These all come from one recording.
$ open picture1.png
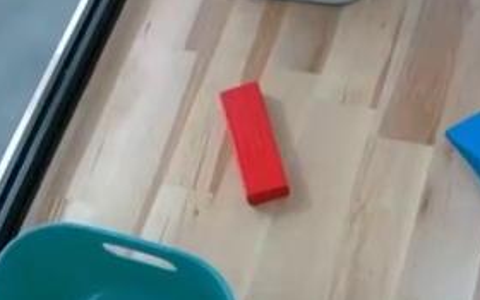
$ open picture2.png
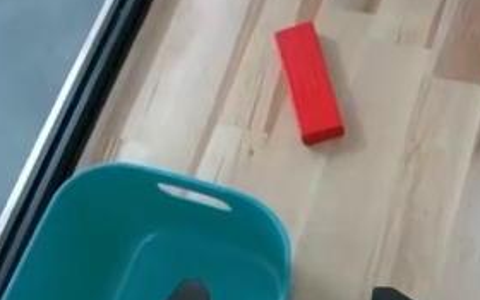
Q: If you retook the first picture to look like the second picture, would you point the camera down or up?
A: down
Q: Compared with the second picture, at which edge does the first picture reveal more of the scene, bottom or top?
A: top
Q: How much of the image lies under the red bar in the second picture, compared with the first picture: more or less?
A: more
